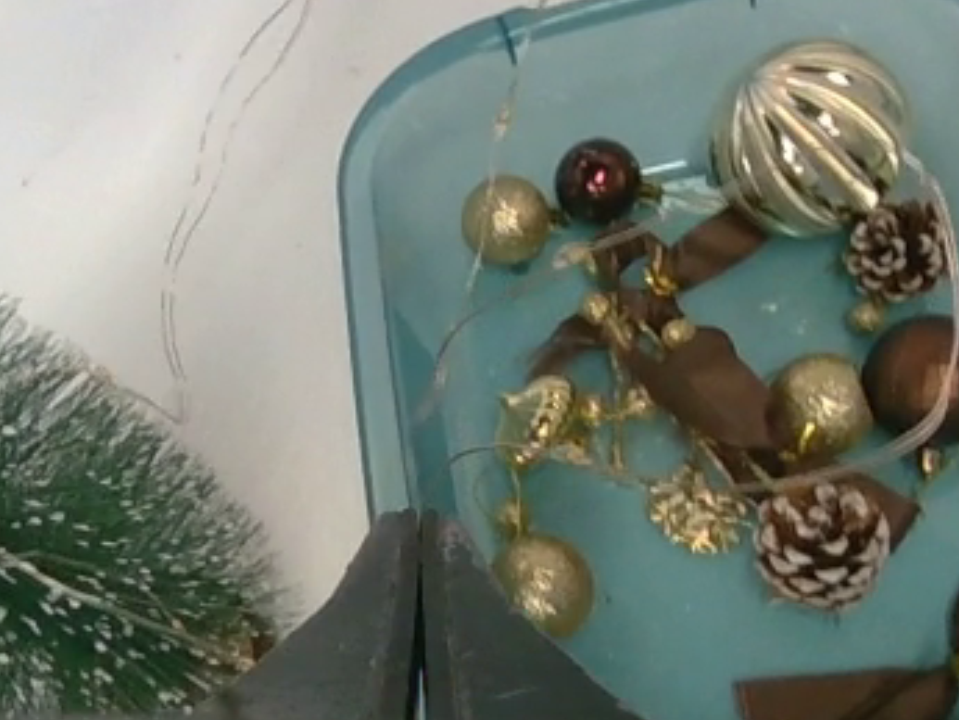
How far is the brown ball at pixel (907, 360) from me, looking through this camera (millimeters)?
375 mm
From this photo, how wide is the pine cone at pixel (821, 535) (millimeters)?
41 mm
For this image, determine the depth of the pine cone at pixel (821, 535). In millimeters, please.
353 mm
